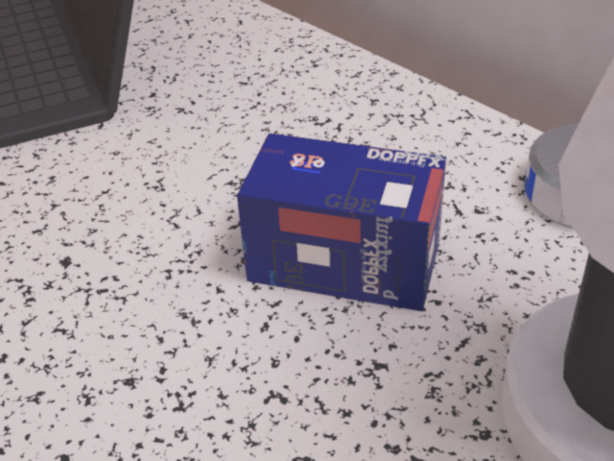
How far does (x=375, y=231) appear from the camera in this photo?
51.9 centimetres

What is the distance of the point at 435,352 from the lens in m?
0.529

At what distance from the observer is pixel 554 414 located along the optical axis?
17.78 inches

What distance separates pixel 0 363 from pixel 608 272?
355 millimetres

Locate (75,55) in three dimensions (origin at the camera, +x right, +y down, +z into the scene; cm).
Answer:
(-20.4, -15.4, 77.8)

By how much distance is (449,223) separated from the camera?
61.5 centimetres

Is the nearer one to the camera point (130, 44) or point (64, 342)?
point (64, 342)

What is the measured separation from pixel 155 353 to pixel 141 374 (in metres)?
0.017

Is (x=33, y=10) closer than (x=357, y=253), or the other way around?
(x=357, y=253)

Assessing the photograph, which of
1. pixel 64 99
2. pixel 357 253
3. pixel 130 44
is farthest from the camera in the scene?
pixel 130 44

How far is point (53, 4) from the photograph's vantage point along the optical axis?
0.850 metres

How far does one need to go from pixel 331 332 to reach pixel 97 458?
0.156 meters

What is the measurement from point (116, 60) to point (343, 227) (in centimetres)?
27.1

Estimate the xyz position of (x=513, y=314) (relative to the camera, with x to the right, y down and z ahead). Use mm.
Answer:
(128, 52, 550)

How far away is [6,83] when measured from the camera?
0.747m

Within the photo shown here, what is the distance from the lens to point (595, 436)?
441mm

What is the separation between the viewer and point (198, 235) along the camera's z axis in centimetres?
61.5

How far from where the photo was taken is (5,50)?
0.787 metres

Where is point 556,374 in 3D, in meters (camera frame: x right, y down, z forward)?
(0.133, 0.076, 0.471)

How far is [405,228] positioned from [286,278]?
9.5 cm

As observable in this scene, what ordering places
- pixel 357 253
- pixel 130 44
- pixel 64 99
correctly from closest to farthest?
1. pixel 357 253
2. pixel 64 99
3. pixel 130 44

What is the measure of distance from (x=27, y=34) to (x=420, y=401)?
52.1 cm
